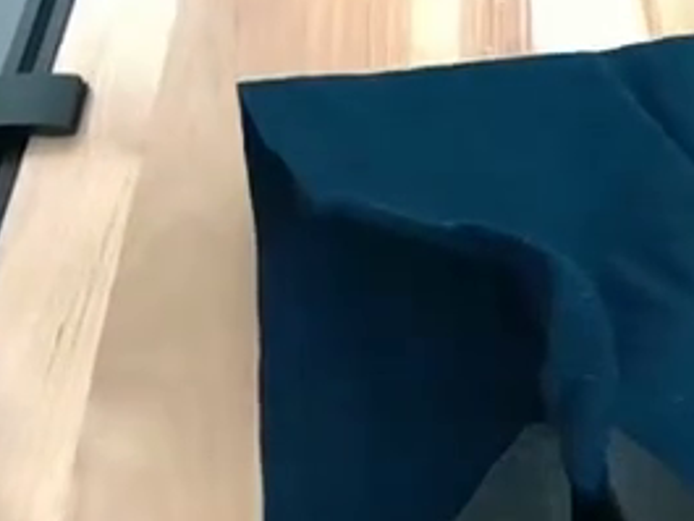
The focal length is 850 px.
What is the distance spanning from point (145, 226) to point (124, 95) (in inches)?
2.49

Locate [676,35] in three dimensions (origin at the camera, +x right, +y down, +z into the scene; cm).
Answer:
(11.9, -8.2, 29.5)

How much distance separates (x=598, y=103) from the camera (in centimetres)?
26.7

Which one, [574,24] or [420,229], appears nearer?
[420,229]

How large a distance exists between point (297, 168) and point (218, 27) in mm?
94

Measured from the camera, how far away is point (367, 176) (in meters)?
0.269

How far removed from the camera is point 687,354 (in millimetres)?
212

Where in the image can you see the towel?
(561, 396)

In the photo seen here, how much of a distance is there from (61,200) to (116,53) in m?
0.069

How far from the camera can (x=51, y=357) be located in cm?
27.3

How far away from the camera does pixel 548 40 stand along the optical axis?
0.306m

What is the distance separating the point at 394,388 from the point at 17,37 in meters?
0.226

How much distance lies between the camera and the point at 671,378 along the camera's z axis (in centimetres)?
21.0

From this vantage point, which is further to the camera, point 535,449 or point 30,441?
point 30,441

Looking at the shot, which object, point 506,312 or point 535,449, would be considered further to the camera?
point 506,312

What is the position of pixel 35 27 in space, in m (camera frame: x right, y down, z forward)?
(-0.119, -0.091, 0.365)

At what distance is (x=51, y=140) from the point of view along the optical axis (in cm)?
32.6

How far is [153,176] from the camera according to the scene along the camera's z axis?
306mm
